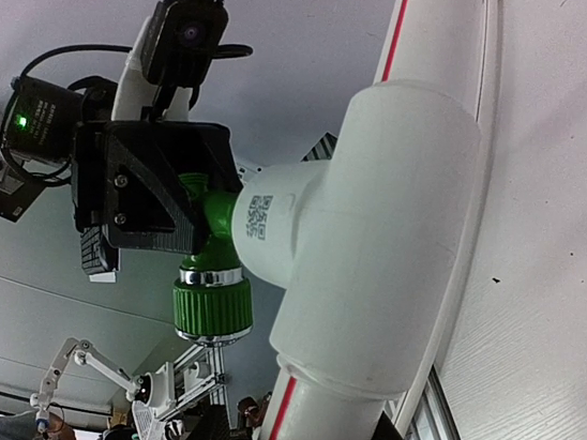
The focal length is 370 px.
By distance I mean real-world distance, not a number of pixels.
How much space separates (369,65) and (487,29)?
0.24 m

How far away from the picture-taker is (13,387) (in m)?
2.30

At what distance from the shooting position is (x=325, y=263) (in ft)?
0.23

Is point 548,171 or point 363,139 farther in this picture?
point 548,171

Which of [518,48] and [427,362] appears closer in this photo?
[427,362]

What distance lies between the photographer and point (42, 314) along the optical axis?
1645mm

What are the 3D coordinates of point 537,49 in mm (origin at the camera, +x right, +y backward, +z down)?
(377, -447, -269)

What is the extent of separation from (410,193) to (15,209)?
29.75 inches

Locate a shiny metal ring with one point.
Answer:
[209, 278]

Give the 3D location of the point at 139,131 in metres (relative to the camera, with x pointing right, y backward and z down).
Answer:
(-0.078, -0.174, -0.046)

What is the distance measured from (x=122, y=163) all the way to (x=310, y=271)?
14.1cm

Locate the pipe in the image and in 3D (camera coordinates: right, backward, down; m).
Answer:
[305,430], at (0.003, -0.068, 0.043)

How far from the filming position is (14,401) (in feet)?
8.07

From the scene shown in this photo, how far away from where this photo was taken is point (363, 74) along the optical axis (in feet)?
2.21

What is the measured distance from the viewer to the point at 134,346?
202.0 centimetres

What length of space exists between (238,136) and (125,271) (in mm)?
1115

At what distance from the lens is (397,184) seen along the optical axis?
0.07m

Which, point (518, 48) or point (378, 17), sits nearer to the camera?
point (518, 48)

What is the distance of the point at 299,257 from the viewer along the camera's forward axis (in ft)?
0.26
